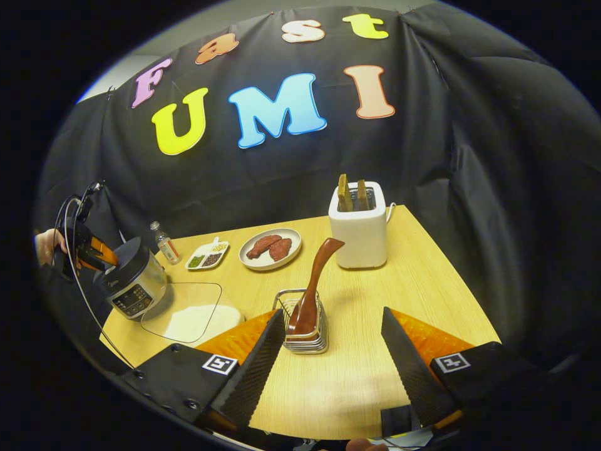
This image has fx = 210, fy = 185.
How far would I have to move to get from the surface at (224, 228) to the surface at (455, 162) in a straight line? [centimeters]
111.4cm
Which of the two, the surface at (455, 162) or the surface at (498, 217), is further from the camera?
the surface at (455, 162)
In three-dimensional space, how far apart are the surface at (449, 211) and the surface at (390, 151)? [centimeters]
41.5cm
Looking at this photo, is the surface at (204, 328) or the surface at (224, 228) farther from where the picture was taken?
the surface at (224, 228)
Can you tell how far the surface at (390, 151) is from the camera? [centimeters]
73.2cm
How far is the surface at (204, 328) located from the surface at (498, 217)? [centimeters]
103.0cm
